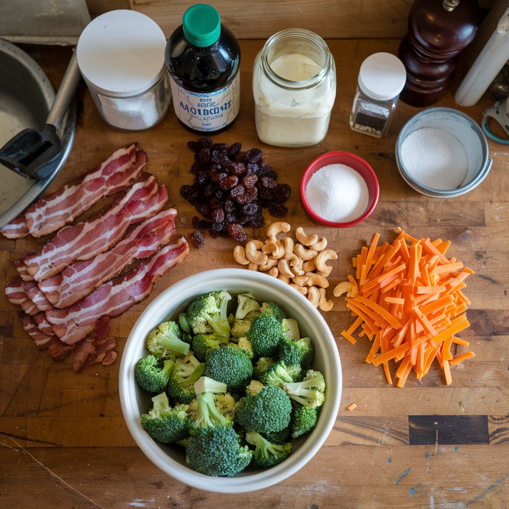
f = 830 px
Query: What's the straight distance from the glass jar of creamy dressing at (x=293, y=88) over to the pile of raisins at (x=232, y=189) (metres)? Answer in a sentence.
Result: Measured in 3D, the distance from the glass jar of creamy dressing at (x=293, y=88) to the pile of raisins at (x=232, y=189) is 0.121 metres.
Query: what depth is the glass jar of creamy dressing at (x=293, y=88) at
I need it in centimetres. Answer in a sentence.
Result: The distance from the camera to the glass jar of creamy dressing at (x=293, y=88) is 78.6 centimetres.
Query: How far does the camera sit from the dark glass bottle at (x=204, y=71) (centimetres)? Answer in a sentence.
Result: From the viewpoint of this photo, the dark glass bottle at (x=204, y=71) is 78.2 centimetres away.
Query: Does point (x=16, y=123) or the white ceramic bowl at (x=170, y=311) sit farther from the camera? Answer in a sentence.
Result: Out of point (x=16, y=123) and the white ceramic bowl at (x=170, y=311), the one further from the camera is point (x=16, y=123).
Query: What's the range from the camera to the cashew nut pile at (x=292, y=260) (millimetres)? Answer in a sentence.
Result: In this image, the depth of the cashew nut pile at (x=292, y=260) is roughly 841 millimetres.
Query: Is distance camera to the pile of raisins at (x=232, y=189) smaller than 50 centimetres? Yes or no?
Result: No
